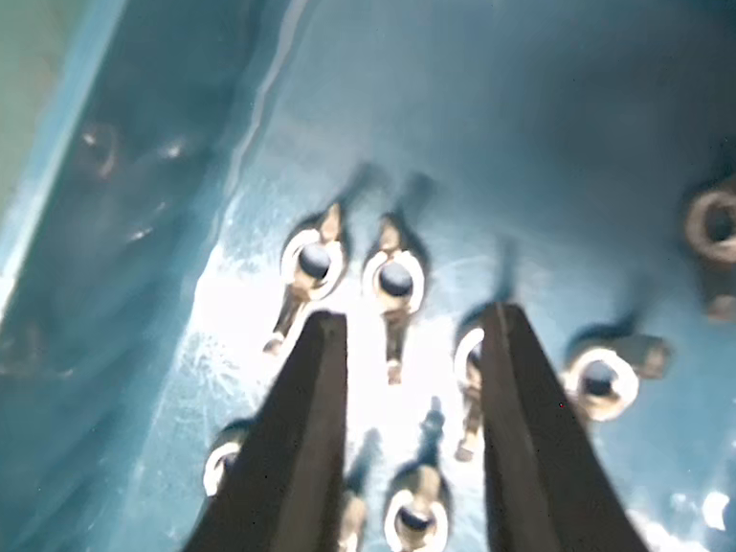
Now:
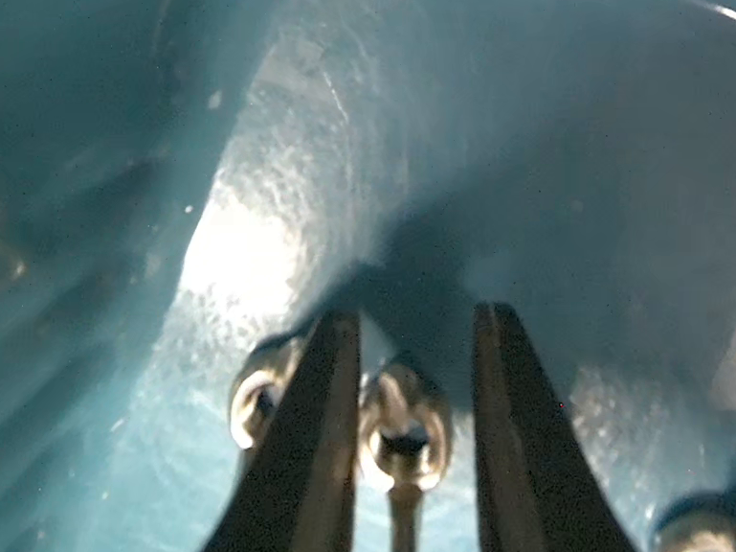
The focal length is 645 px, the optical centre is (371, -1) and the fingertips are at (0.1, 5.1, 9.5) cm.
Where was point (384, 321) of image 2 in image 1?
[380, 193]
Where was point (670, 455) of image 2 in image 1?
[575, 302]
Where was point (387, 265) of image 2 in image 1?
[384, 164]
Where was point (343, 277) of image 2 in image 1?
[354, 171]
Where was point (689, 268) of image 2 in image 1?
[585, 165]
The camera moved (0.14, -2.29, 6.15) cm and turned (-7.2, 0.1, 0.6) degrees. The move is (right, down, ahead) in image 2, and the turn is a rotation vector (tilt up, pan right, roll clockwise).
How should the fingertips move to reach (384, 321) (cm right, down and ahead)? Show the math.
In image 1: (380, 193)
Lens distortion: small
Without the rotation = (380, 193) rotated by (7.2, -0.1, -0.6) degrees = (380, 107)
Disparity in y = 107 − 321 = -214 px
Pixels from centre = 107 − (-1) = 108 px
Depth = (focal length × move down − pixels from centre × move ahead) / disparity = (645 × (-2.29) − 108 × 6.15) / (-214) = (-1477.05 − 664.2) / (-214) = -2141.25 / (-214) = 10.0 cm
Right of the camera ≈ 0.2 cm
Down from the camera ≈ 4.7 cm
From the fingertips = (right, down, depth) − fingertips = (0.2, 4.7, 10.0) − (0.1, 5.1, 9.5) = (0.1, -0.4, 0.5) cm
Between the fingers? maybe
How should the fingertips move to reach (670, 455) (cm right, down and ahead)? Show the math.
In image 1: (575, 302)
Lens distortion: small
Without the rotation = (575, 302) rotated by (7.2, -0.1, -0.6) degrees = (567, 206)
Disparity in y = 206 − 455 = -249 px
Pixels from centre = 206 − (-1) = 207 px
Depth = (focal length × move down − pixels from centre × move ahead) / disparity = (645 × (-2.29) − 207 × 6.15) / (-249) = (-1477.05 − 1273.05) / (-249) = -2750.1 / (-249) = 11.0 cm
Right of the camera ≈ 5.1 cm
Down from the camera ≈ 7.3 cm
From the fingertips = (right, down, depth) − fingertips = (5.1, 7.3, 11.0) − (0.1, 5.1, 9.5) = (5.0, 2.2, 1.5) cm
Between the fingers? no
